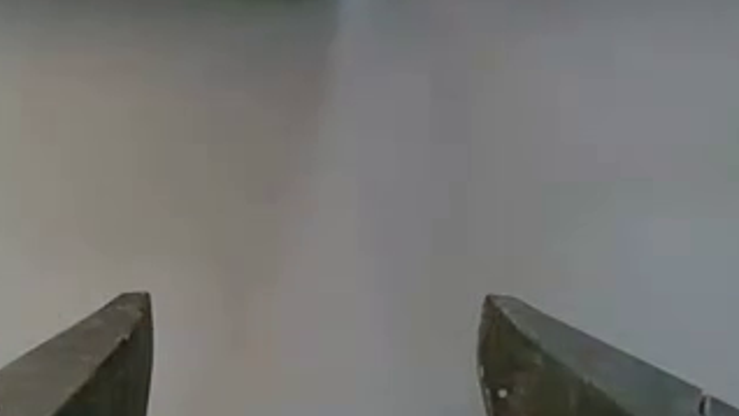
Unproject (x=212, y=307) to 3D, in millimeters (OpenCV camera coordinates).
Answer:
(-54, 34, 251)

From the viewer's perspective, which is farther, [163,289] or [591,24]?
[591,24]

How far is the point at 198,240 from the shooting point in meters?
0.260

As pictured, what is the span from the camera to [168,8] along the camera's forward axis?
29.6cm

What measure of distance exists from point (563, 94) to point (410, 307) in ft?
0.376

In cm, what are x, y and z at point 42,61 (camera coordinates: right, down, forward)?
(-12.6, -5.7, 27.5)

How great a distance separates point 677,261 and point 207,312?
17.3cm

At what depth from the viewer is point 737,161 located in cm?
32.2

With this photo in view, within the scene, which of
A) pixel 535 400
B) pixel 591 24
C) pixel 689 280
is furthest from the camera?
pixel 591 24

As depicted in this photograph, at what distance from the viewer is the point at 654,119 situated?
0.322m

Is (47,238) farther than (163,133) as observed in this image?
No

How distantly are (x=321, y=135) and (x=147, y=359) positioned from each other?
0.197m

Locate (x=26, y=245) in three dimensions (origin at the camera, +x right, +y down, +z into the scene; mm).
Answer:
(-118, 13, 245)

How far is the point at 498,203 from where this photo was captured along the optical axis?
0.955 ft

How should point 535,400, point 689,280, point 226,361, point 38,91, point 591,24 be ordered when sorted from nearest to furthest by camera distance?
point 535,400 < point 226,361 < point 38,91 < point 689,280 < point 591,24

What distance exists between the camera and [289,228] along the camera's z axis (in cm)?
26.9

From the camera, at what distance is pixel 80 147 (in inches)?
10.41

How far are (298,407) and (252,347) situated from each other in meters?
0.025

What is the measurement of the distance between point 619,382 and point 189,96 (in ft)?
0.755

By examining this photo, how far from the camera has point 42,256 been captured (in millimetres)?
245

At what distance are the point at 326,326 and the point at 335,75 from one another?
0.102 m

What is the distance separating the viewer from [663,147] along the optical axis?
1.042ft
